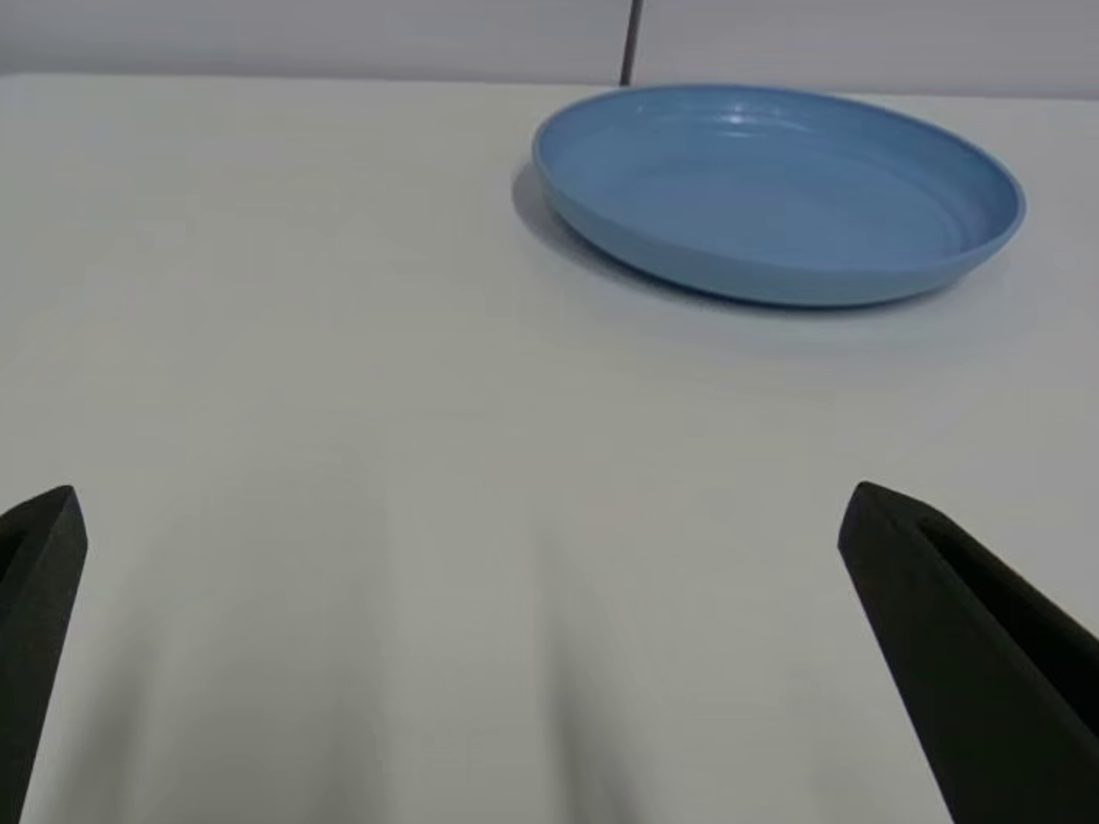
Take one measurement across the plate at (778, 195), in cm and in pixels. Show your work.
Actual span ≈ 19.3 cm
Edge pixels: (537, 170), (1018, 223)
Span in the image = √((1018 − 537)² + (223 − 170)²) = 484 px
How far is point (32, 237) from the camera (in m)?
0.418
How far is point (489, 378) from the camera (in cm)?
34.3
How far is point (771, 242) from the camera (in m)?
0.420
